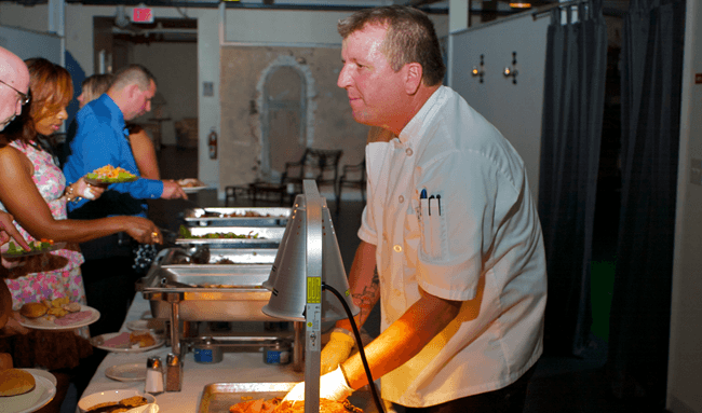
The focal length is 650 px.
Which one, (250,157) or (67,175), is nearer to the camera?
(67,175)

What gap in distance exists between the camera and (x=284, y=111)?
940cm

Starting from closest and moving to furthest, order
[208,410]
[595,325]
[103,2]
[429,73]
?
1. [429,73]
2. [208,410]
3. [595,325]
4. [103,2]

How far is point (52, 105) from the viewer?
2412 mm

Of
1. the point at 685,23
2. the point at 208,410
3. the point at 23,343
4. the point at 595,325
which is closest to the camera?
the point at 208,410

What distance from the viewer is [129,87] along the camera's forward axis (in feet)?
10.4

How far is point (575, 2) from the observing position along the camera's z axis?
354cm

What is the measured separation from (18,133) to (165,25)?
43.1 ft

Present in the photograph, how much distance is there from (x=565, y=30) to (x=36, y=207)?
2923 mm

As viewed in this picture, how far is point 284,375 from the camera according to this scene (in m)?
1.75

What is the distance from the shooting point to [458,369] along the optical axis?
4.50 feet

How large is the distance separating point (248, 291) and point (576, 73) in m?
2.54

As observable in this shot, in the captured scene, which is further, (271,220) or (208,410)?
(271,220)

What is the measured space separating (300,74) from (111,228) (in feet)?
24.0

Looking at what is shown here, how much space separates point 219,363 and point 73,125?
181cm

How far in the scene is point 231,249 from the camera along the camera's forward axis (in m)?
2.55

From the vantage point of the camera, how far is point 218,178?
9.63 meters

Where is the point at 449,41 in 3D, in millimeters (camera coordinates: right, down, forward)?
(943, -1577, 6227)

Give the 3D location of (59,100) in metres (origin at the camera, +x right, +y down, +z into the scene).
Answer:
(-1.08, -0.39, 2.42)

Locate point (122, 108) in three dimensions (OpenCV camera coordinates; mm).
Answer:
(-1117, -481, 3189)

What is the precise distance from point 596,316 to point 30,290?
3.57m

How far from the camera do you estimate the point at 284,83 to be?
30.5 feet

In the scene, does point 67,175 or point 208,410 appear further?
point 67,175
